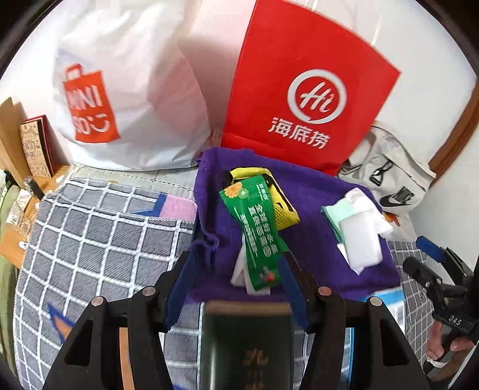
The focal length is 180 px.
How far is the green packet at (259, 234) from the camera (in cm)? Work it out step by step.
Physical size: about 12.6 cm
Opposite edges: (240, 181), (277, 284)
Size in the image = sqrt((277 - 240)^2 + (284 - 181)^2) = 109 px
Depth = focal length * physical size / size in the image = 180 * 12.6 / 109 = 20.8 cm
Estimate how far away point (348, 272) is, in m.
0.238
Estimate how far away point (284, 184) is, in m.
0.297
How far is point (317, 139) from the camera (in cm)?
25.3
